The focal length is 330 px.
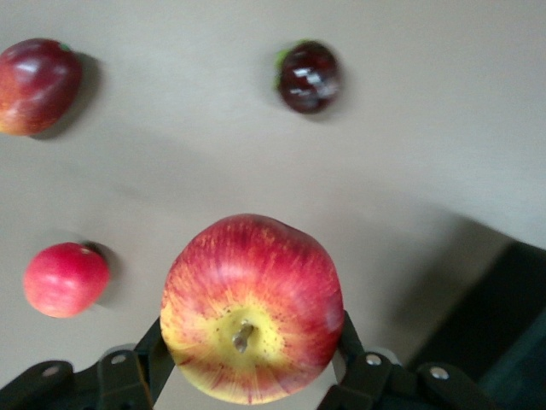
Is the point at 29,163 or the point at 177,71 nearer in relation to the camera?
the point at 177,71

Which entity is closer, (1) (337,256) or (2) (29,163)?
(1) (337,256)

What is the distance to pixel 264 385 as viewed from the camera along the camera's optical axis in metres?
0.119

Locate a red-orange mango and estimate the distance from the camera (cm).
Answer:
(35, 86), 31.0 cm

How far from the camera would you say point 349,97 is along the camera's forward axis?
0.322 meters

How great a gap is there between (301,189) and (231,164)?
7.8 cm

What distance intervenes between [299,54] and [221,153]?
0.421 feet

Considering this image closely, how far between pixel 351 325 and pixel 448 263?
0.820 ft

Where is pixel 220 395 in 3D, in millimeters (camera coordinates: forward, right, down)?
(122, -21, 69)

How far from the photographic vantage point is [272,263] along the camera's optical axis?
11.4 centimetres

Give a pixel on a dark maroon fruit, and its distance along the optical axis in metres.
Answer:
(308, 77), 0.274 metres

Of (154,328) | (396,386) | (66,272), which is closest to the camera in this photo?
(396,386)

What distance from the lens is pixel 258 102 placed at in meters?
0.334

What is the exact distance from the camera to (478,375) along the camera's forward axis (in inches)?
10.43

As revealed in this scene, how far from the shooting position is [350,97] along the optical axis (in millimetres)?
322

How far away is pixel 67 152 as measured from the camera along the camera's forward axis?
37.3cm

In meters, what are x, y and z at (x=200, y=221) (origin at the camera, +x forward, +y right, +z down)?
(0.368, -0.083, 0.014)

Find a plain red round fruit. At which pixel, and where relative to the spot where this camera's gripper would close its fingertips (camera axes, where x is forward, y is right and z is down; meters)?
[66, 279], offset (0.169, -0.202, 0.010)

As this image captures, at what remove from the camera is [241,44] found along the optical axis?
32.6 cm
